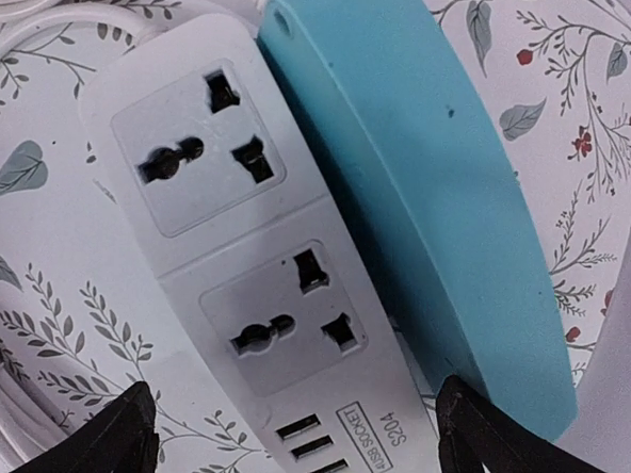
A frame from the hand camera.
A point further along the ray from the small white charger seen at (227, 201) past the blue charger seen at (386, 102) lies on which side of the blue charger seen at (386, 102), left or right?
Right.
If the arm is centered on the small white charger seen at (227, 201) and needs to be centered on the blue charger seen at (386, 102), does it move left or right in the camera view?
Right.
